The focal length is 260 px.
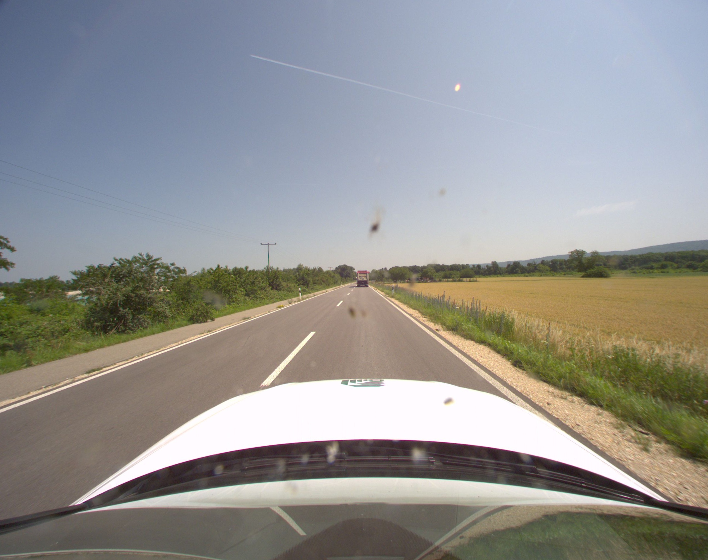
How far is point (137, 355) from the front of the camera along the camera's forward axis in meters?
7.06

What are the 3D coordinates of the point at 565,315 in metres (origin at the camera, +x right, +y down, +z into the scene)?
(10.39, 1.83, 13.37)

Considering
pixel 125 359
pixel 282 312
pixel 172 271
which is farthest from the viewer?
pixel 172 271

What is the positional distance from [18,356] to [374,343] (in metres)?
8.89

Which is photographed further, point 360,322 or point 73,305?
point 73,305

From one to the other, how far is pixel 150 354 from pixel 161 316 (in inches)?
258

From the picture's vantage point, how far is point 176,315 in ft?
47.9

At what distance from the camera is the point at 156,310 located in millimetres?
13364

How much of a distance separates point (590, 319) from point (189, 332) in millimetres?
17256

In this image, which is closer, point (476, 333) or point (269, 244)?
point (476, 333)

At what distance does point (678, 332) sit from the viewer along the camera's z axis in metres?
9.06

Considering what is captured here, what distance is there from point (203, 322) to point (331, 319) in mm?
7336

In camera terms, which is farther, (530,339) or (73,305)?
(73,305)

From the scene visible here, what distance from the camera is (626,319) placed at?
39.2ft

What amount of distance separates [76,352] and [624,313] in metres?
22.5

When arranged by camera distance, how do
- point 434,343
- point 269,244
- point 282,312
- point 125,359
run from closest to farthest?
point 434,343, point 125,359, point 282,312, point 269,244

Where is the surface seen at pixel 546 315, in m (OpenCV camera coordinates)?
(9.65, 1.88, 13.64)

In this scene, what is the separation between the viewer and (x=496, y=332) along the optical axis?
774cm

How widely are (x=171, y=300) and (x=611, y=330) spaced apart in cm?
1988

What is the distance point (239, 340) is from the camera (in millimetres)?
7302

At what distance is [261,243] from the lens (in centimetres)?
6650

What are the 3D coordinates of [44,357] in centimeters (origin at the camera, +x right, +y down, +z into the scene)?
(-844, 209, 712)

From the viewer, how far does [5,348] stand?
710cm
